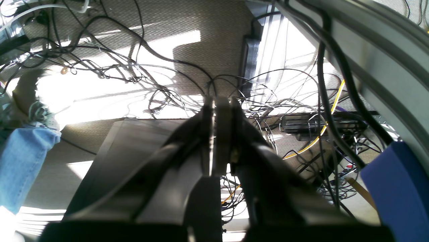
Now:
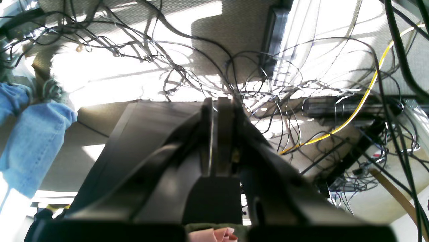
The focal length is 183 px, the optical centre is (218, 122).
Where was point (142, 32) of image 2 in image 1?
[126, 56]
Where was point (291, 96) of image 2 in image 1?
[269, 114]
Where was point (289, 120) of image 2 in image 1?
[269, 135]
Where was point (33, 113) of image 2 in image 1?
[19, 135]
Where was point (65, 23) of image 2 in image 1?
[49, 47]
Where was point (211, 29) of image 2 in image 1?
[192, 54]
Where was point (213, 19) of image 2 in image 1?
[193, 46]
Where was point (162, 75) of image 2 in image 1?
[147, 95]
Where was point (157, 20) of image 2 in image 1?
[140, 46]
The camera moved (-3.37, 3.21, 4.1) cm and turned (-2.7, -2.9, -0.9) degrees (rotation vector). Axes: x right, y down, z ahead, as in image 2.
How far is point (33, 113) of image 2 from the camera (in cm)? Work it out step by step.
Same point in image 1: (19, 135)
Lens distortion: too large to triangulate
Depth ≈ 57.5 cm
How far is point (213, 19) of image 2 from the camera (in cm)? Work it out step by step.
Same point in image 1: (193, 46)
Lens distortion: small
Corrected for the turn = (193, 46) rotated by (2.7, 2.9, 0.9) degrees = (203, 36)
Parallax in y = 36 − 19 = 17 px
Pixels from centre = 36 − 122 = -86 px
Depth = (focal length × move down − pixels from centre × move ahead) / parallax = (183 × 3.21 − (-86) × 4.1) / 17 = (587.43 − (-352.6)) / 17 = 940.03 / 17 = 55.3 cm
